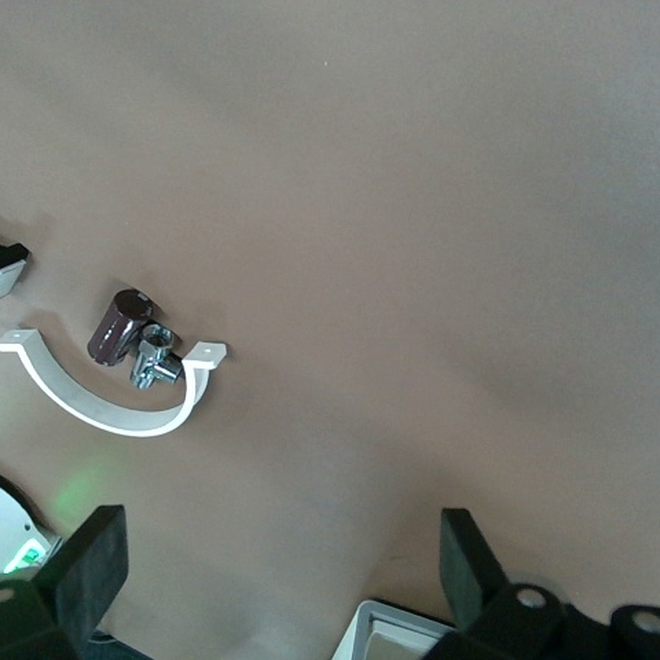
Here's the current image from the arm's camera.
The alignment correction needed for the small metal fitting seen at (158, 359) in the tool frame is 11.0 cm to the left and 2.3 cm up.
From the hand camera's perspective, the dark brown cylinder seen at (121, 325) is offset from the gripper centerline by 5.1 cm up.
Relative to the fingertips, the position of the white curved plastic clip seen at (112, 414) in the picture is higher.
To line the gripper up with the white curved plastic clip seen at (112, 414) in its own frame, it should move 17.0 cm to the left and 3.3 cm down.
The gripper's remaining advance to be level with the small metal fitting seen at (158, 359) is 24.4 cm.
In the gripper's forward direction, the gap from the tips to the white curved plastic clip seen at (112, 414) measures 30.0 cm.
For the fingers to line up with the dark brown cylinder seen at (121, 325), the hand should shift 13.0 cm to the left.
